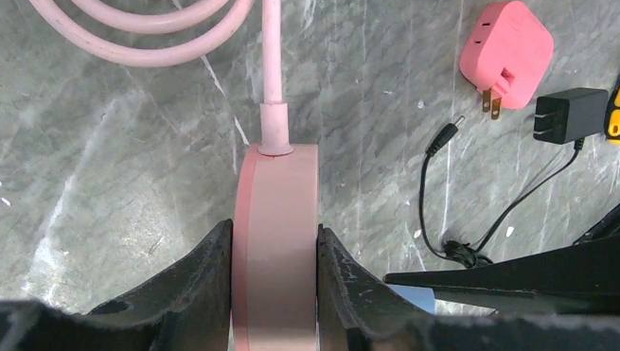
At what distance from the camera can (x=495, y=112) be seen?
0.933 feet

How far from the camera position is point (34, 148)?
6.94 inches

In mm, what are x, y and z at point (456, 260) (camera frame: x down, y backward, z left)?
(66, -318, -113)

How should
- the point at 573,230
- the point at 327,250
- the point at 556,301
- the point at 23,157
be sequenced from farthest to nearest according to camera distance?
the point at 573,230 → the point at 23,157 → the point at 556,301 → the point at 327,250

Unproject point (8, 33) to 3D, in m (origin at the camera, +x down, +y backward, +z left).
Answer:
(-0.058, -0.162, 0.123)

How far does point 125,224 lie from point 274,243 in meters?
0.111

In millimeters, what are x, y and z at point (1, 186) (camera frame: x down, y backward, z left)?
(5, -174, 136)

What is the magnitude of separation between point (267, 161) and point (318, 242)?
0.037 m

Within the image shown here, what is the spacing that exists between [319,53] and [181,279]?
0.556ft

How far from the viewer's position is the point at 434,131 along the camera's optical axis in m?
0.284

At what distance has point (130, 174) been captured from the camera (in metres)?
0.198

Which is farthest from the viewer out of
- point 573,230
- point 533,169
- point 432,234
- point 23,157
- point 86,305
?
point 573,230

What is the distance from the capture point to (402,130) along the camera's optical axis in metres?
0.271

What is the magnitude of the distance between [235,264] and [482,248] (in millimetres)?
265

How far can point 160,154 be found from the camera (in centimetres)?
20.3

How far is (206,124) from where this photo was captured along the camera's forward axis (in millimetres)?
210

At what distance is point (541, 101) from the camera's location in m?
0.323

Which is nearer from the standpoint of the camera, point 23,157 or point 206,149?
point 23,157

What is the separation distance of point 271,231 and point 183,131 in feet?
0.324

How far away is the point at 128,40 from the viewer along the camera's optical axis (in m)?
0.183

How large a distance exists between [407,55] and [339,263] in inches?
7.38

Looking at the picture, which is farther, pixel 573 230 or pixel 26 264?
pixel 573 230
